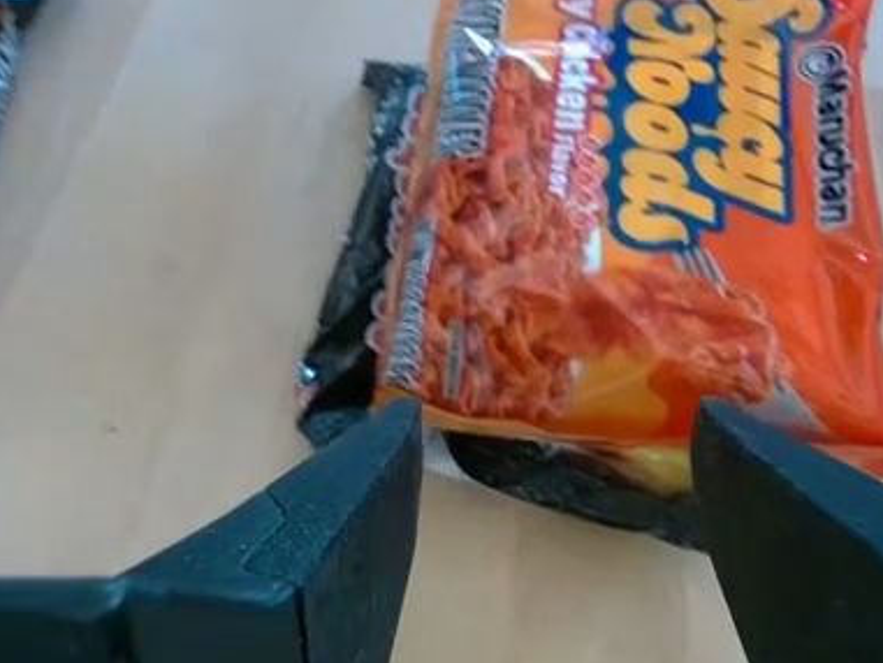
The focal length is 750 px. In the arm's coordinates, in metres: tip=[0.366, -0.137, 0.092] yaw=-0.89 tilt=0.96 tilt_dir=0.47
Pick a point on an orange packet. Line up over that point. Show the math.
Orange packet: pixel (663, 195)
Spot straight below the gripper: (417, 571)
Offset right in the image ≈ 0.034 m
Offset up in the image ≈ 0.063 m
Image right, in the arm's axes = (cos(yaw), sin(yaw)) = (cos(-0.89), sin(-0.89)) = (0.629, -0.777)
Image up, in the arm's axes = (-sin(yaw), cos(yaw)) = (0.777, 0.629)
Move = offset right × image right + offset up × image up = 0.034 × (0.629, -0.777) + 0.063 × (0.777, 0.629) = (0.070, 0.013) m
New position = tip + move = (0.366, -0.137) + (0.070, 0.013) = (0.436, -0.124) m
Length of the move = √(0.070² + 0.013²) = 0.071 m
Lined up already (within 0.02 m)? 0.071 ≥ 0.02, so no
